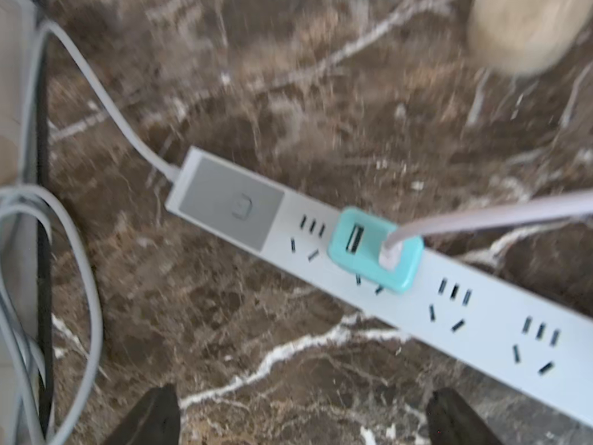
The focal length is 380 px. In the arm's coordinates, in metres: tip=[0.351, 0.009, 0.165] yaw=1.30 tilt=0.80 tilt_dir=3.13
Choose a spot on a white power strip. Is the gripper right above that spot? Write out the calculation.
White power strip: at (528, 341)
Spot straight below the gripper: (363, 351)
Error right in the picture ≈ 0.084 m
Error up in the picture ≈ 0.008 m
Picture right, in the arm's axes = (cos(yaw), sin(yaw)) = (cos(1.30), sin(1.30)) = (0.267, 0.964)
Picture up, in the arm's axes = (-sin(yaw), cos(yaw)) = (-0.964, 0.267)
Move = error right · picture right + error up · picture up = 0.084 · (0.267, 0.964) + 0.008 · (-0.964, 0.267) = (0.015, 0.083) m
Target = tip + move = (0.351, 0.009) + (0.015, 0.083) = (0.366, 0.092) m
Distance to move = √(0.015² + 0.083²) = 0.084 m
Lined up (within 0.02 m)? 0.084 ≥ 0.02, so no
